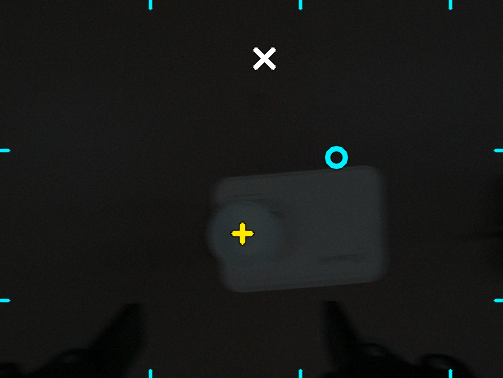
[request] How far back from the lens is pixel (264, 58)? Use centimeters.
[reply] 52.4 cm.
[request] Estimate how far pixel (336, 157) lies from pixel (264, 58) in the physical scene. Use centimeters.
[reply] 21.5 cm.
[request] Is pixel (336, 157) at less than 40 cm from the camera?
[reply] No.
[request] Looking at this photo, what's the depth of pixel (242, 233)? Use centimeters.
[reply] 55.3 cm.
